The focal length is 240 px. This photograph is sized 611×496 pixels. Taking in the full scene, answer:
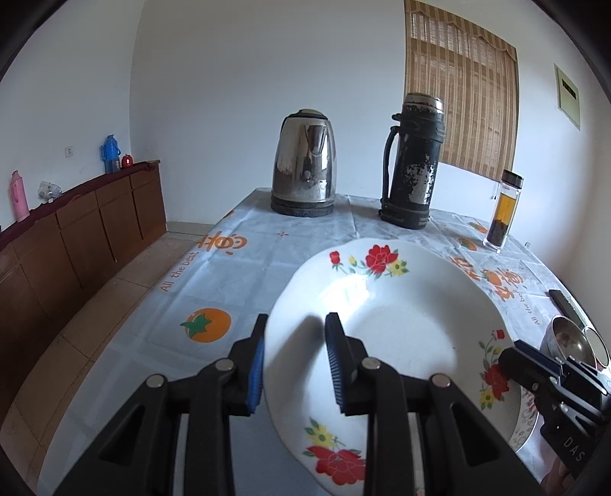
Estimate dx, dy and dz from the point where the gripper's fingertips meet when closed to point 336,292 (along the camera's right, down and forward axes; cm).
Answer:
(2.4, -1.5, 1.2)

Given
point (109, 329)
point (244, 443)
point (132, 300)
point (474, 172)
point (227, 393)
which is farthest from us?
point (474, 172)

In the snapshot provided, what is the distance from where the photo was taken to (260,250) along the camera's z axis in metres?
0.392

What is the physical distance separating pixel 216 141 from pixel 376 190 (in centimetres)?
139.9

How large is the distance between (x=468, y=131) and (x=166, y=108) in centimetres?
268.3

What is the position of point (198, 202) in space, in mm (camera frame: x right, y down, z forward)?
(-957, -562, 2049)

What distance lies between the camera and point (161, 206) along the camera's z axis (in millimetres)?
2072

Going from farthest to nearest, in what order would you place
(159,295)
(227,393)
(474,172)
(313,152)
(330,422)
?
(474,172) → (313,152) → (159,295) → (330,422) → (227,393)

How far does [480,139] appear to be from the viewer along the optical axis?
1.320 metres

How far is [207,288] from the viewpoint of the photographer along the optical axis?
0.967ft

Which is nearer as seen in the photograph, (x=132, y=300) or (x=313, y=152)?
(x=313, y=152)

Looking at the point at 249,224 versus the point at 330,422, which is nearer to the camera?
the point at 330,422

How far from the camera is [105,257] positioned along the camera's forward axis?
4.640 feet

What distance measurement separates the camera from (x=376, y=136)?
59.86 inches

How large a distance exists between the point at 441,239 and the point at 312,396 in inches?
20.89

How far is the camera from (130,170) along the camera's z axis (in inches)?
60.28

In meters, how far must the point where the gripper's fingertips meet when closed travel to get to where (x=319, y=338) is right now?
0.016

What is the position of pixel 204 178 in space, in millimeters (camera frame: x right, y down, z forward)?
(-858, -751, 1918)

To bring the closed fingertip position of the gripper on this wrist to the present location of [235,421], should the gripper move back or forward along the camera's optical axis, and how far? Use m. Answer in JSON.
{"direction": "forward", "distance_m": 0.020}

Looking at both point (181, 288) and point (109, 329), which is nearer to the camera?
point (181, 288)

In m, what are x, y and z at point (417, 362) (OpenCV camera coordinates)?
(0.077, 0.066, 0.127)

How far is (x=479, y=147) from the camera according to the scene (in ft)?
4.464

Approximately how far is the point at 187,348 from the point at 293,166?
0.429 meters

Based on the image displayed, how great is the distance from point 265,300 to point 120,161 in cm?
248.8

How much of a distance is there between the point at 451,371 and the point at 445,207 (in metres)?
2.032

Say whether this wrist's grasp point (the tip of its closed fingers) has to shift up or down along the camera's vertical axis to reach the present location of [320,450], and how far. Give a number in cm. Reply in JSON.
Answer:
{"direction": "down", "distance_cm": 4.4}

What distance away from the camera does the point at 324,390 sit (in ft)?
0.340
